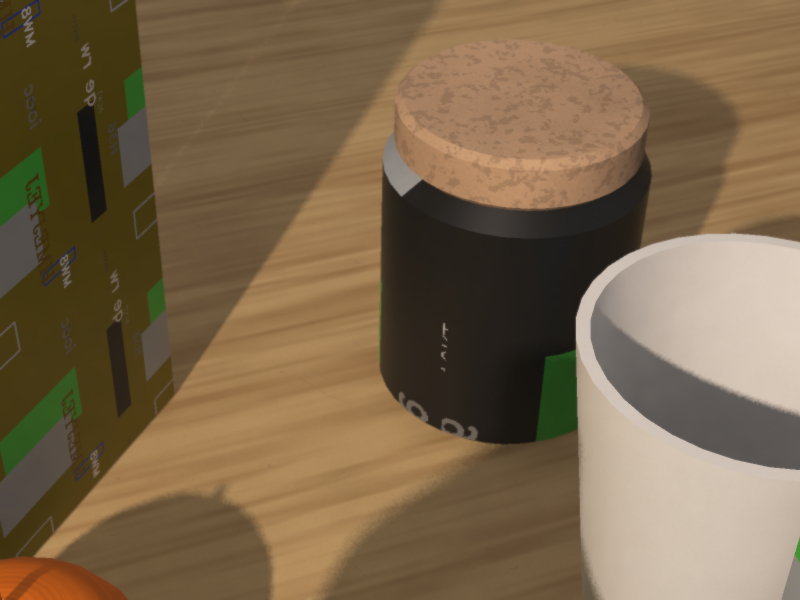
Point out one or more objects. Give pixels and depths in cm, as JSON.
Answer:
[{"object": "jar", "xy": [503, 230], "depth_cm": 34.8}]

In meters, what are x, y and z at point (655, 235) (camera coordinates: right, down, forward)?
(0.088, -0.022, 0.483)

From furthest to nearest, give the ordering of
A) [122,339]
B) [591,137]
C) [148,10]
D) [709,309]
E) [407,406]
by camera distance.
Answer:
[148,10]
[407,406]
[122,339]
[591,137]
[709,309]

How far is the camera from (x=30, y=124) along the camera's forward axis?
1.011 ft

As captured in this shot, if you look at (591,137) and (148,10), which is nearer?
(591,137)

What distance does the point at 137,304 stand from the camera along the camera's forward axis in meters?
0.375

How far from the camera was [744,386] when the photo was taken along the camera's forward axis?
0.332 meters

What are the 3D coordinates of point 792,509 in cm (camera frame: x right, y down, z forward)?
(7.3, 3.9, 25.9)

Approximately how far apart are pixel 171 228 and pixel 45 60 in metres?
0.174

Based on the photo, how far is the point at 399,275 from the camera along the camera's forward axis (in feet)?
1.234

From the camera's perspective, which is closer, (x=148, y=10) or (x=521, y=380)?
(x=521, y=380)

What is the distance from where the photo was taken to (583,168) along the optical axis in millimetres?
341

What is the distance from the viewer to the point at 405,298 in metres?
0.378

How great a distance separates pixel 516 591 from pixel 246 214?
7.35 inches

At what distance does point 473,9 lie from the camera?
617 mm

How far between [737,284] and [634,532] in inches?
2.67

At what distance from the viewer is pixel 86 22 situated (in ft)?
1.041

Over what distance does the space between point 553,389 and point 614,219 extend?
0.176ft
